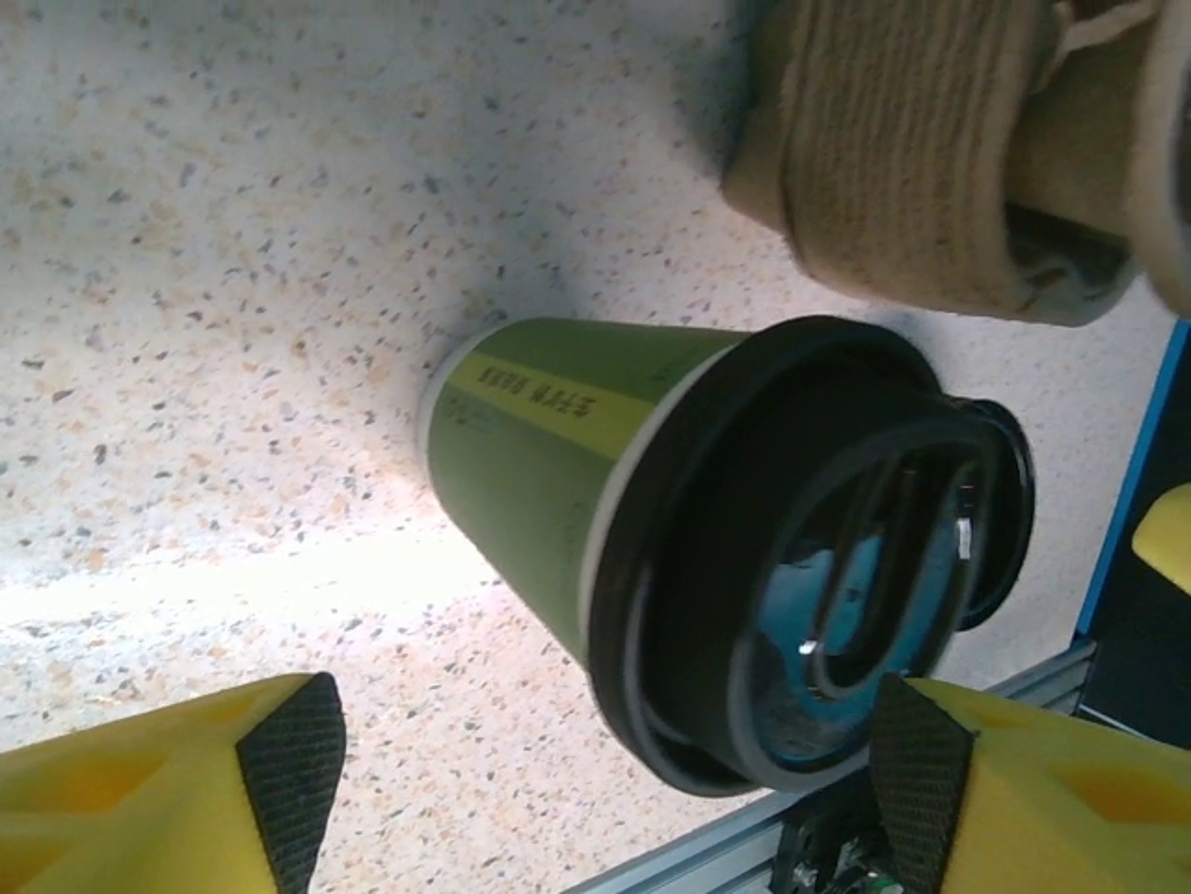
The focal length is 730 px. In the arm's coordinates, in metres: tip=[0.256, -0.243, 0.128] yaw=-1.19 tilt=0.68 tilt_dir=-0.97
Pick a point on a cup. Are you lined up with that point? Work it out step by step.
Cup: at (531, 457)
Going straight down, the gripper lands at: (319, 460)
Error right in the picture ≈ 0.021 m
Error up in the picture ≈ 0.017 m
Picture right, in the arm's axes = (cos(yaw), sin(yaw)) = (cos(-1.19), sin(-1.19)) = (0.372, -0.928)
Picture up, in the arm's axes = (-sin(yaw), cos(yaw)) = (0.928, 0.372)
Move = error right · picture right + error up · picture up = 0.021 · (0.372, -0.928) + 0.017 · (0.928, 0.372) = (0.024, -0.013) m
New position = tip + move = (0.256, -0.243) + (0.024, -0.013) = (0.280, -0.256) m
Length of the move = √(0.024² + (-0.013)²) = 0.027 m
Lined up (within 0.02 m)? 0.027 ≥ 0.02, so no
